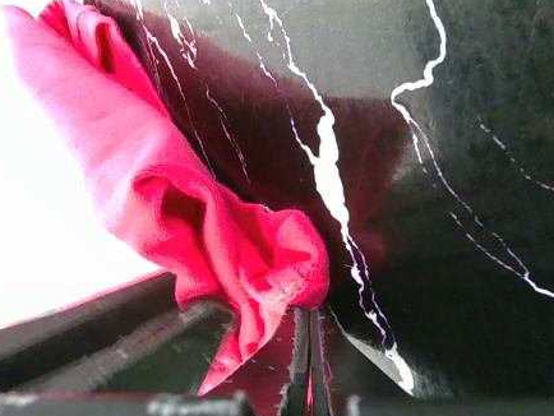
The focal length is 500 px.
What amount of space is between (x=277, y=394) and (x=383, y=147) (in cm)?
5.7

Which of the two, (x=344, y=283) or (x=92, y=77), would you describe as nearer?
(x=344, y=283)

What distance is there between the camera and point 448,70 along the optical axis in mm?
88

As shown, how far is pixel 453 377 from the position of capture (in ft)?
0.358

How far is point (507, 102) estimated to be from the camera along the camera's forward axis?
8.0cm

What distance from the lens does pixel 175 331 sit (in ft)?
0.445

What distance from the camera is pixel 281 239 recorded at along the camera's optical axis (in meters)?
0.140

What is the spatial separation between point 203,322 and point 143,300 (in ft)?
0.067

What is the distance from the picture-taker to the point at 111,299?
0.486ft

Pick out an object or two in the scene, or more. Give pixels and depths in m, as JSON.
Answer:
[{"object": "shirt", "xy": [156, 192], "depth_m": 0.143}]

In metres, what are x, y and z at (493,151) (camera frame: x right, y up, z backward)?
(0.038, 0.010, -0.085)

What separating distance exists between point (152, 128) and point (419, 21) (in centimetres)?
10.2

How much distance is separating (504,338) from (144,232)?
3.83 inches

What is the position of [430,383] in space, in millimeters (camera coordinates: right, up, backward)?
(37, -43, -116)

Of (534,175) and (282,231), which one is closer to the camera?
(534,175)

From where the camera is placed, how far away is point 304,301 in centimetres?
13.3

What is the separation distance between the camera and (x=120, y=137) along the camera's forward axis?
0.550 feet

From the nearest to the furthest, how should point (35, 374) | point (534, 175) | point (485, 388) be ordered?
point (534, 175) → point (485, 388) → point (35, 374)
